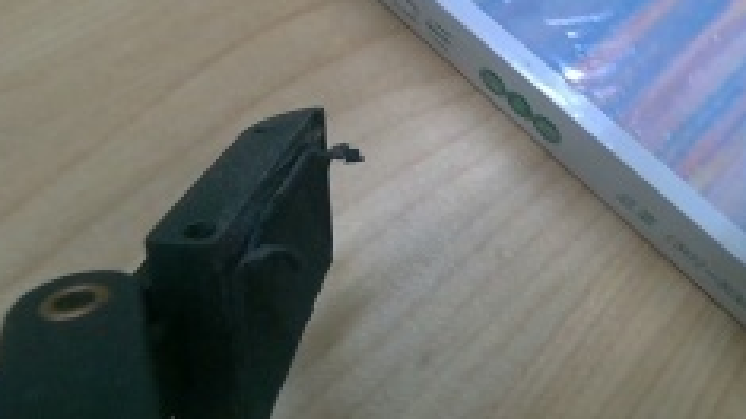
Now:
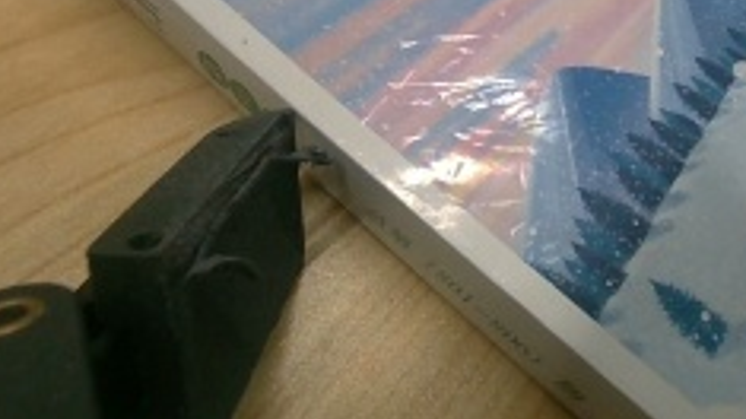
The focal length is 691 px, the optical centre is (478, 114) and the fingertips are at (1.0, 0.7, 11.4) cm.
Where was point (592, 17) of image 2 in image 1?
out of view
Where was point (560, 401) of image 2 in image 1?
out of view
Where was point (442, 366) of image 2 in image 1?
[672, 317]
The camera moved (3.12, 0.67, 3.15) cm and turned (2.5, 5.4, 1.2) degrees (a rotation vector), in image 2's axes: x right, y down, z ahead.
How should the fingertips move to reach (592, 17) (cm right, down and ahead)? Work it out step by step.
Match in image 1: out of view, so can't triangulate
Estimated depth ≈ 12.0 cm
Right of the camera = (x - centre x) * depth / focal length = (592 - 478) * 12.0 / 691 = 2.0 cm
Down from the camera = (y - centre y) * depth / focal length = (17 - 114) * 12.0 / 691 = -1.7 cm
Offset = (right, down, depth) - fingertips = (2.0, -1.7, 12.0) - (1.0, 0.7, 11.4) = (1.0, -2.4, 0.6) cm
Is that point where the fingertips would close? no
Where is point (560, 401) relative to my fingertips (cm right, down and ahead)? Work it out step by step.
Match in image 1: out of view, so can't triangulate
Estimated depth ≈ 9.9 cm
Right of the camera = (x - centre x) * depth / focal length = (560 - 478) * 9.9 / 691 = 1.2 cm
Down from the camera = (y - centre y) * depth / focal length = (401 - 114) * 9.9 / 691 = 4.1 cm
Offset = (right, down, depth) - fingertips = (1.2, 4.1, 9.9) - (1.0, 0.7, 11.4) = (0.2, 3.4, -1.5) cm
Is that point where the fingertips would close? no
